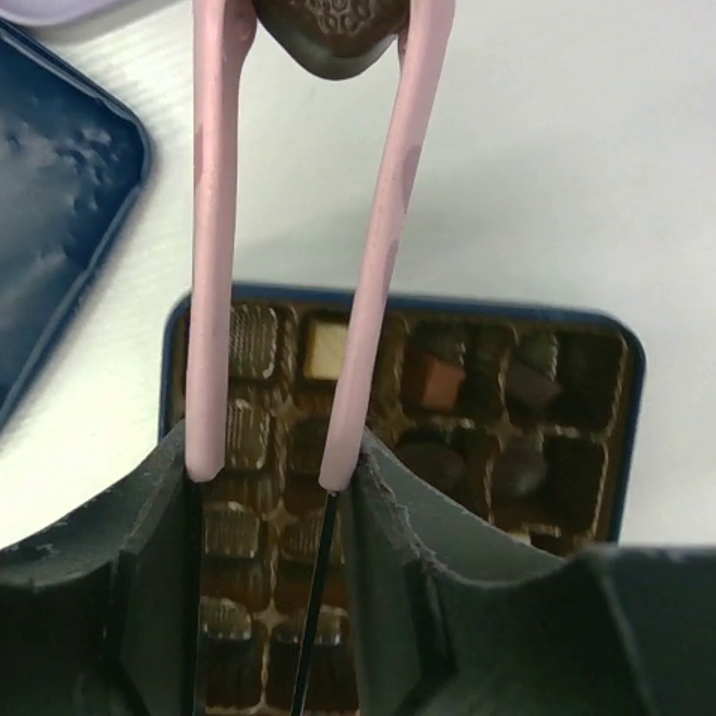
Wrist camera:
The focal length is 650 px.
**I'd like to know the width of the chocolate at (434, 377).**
In reality, the chocolate at (434, 377) is 0.024 metres wide.

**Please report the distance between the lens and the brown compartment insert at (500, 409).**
The depth of the brown compartment insert at (500, 409) is 0.264 metres.

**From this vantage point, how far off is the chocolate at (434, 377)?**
The distance from the camera to the chocolate at (434, 377) is 0.263 metres.

